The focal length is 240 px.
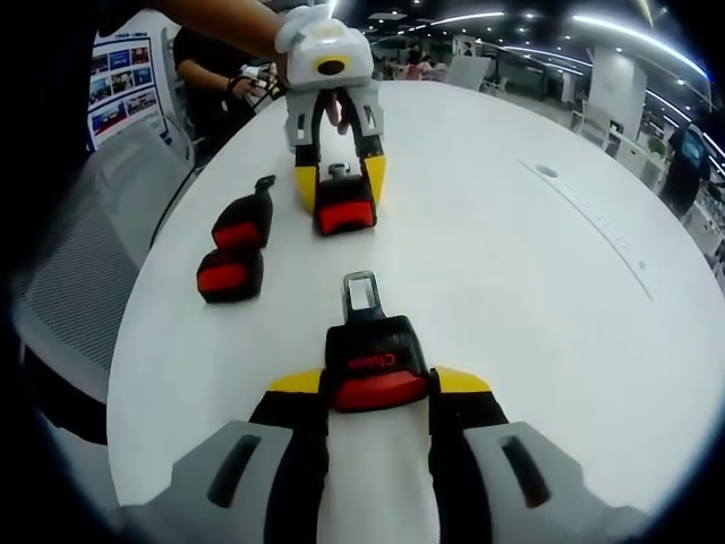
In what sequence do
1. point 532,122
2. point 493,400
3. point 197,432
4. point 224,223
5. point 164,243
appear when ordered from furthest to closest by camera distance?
point 532,122
point 164,243
point 224,223
point 197,432
point 493,400

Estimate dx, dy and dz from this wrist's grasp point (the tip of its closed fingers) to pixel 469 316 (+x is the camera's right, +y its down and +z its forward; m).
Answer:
(0.061, -0.031, 0.018)

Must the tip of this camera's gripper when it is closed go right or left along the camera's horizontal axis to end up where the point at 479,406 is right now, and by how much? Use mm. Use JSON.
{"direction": "right", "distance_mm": 35}

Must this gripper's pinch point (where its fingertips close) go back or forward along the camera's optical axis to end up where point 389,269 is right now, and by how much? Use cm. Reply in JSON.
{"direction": "forward", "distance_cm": 5.0}

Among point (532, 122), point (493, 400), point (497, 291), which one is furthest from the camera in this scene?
point (532, 122)

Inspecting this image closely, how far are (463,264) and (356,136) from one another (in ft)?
0.514

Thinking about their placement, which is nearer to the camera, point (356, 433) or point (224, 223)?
point (356, 433)

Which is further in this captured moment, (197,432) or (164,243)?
(164,243)

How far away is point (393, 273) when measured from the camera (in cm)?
17.2

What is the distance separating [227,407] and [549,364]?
0.203 meters

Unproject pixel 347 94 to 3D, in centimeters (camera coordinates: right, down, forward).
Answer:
(-2.2, -17.0, 18.8)

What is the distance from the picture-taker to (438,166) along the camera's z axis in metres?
0.292

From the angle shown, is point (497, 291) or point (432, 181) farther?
point (432, 181)

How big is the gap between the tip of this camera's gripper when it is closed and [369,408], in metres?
0.025

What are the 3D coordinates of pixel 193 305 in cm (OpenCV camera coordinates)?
(-15.0, 3.1, 16.3)

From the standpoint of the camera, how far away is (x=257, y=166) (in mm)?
352

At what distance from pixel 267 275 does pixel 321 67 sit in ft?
0.599

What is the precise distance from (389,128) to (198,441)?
533 millimetres

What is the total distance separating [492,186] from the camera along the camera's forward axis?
0.832 ft

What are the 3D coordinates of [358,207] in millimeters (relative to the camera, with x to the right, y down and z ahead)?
(-9, -48, 185)

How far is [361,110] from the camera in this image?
19.3 cm

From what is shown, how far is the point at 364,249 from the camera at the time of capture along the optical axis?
19.2 centimetres

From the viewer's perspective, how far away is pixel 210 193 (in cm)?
30.9

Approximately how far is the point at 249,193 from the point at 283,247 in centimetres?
14.6

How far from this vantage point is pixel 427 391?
3.99 inches

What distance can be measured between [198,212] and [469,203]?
35.0 centimetres

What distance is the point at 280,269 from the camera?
0.603 ft
